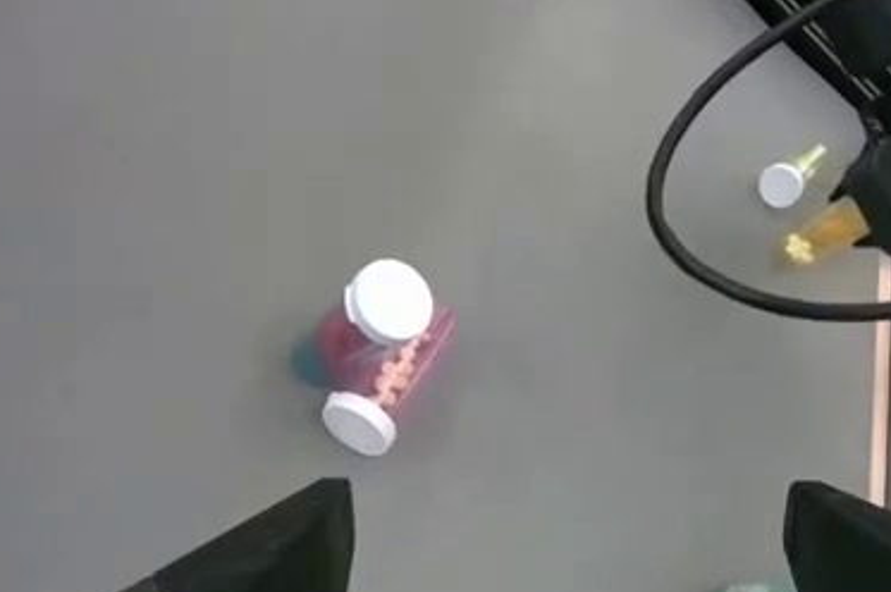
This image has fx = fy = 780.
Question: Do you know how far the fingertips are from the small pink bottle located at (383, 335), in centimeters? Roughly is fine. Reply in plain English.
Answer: My estimate: 14 centimetres.

